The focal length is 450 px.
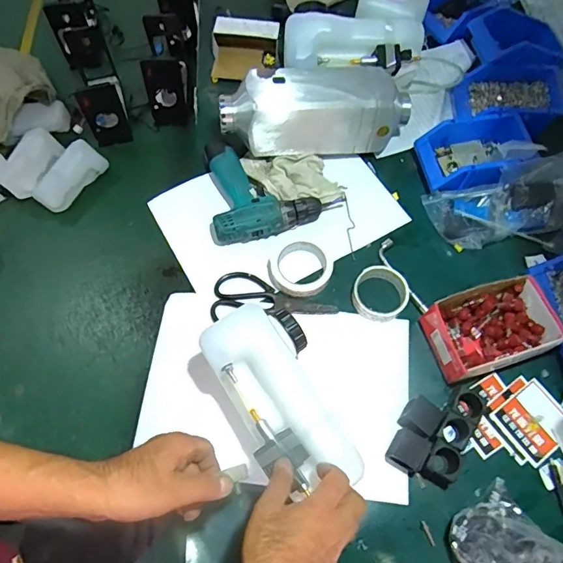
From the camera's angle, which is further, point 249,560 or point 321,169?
point 321,169

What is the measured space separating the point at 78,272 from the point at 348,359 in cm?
117.5

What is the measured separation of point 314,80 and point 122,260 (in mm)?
1016

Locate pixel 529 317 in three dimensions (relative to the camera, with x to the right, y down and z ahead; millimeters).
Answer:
(383, 55, 698)

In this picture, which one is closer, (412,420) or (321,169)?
(412,420)

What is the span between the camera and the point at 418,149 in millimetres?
838

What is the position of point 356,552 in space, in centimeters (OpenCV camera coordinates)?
(9.8, 35.6, 59.5)

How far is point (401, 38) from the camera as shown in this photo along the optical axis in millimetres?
833

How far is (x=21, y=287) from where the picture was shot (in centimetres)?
152.2

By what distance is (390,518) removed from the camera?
61.1 cm

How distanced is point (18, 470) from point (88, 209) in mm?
1447

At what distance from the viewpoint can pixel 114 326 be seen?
4.816ft

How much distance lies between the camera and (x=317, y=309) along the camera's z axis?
2.409 ft

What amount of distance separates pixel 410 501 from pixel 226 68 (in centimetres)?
86.9

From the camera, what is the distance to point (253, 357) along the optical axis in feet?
1.923

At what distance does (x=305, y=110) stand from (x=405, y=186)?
0.786ft

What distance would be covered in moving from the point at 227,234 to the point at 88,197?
114.3 cm

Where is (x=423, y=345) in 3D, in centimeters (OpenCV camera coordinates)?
(22.4, 10.0, 71.6)

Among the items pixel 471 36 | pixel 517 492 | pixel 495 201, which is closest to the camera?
pixel 517 492

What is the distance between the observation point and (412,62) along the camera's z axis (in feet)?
2.772

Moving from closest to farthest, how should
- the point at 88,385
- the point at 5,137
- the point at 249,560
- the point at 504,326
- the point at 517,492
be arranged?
the point at 249,560 < the point at 517,492 < the point at 504,326 < the point at 88,385 < the point at 5,137

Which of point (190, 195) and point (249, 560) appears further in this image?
point (190, 195)

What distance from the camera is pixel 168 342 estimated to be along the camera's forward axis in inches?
27.74
